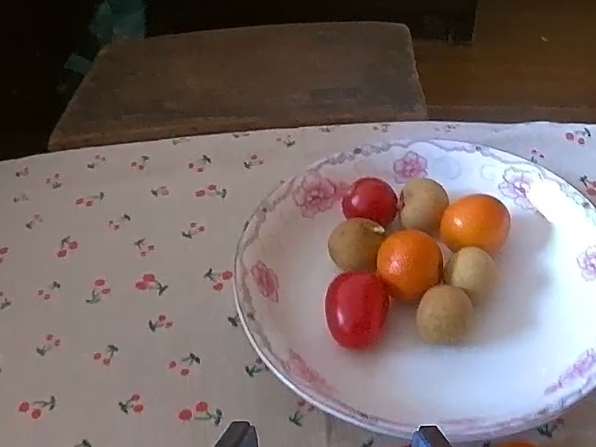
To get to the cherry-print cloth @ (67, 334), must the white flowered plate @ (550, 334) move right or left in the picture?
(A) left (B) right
A
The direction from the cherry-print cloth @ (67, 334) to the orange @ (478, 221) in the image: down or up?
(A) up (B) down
A
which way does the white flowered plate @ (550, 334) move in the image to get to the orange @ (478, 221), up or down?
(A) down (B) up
B
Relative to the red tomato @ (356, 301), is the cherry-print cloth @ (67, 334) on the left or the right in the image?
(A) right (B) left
B
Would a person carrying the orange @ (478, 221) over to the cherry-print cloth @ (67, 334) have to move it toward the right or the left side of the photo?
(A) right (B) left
B
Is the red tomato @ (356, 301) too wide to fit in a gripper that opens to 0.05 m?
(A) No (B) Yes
A
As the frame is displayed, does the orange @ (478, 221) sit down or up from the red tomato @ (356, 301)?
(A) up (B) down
A
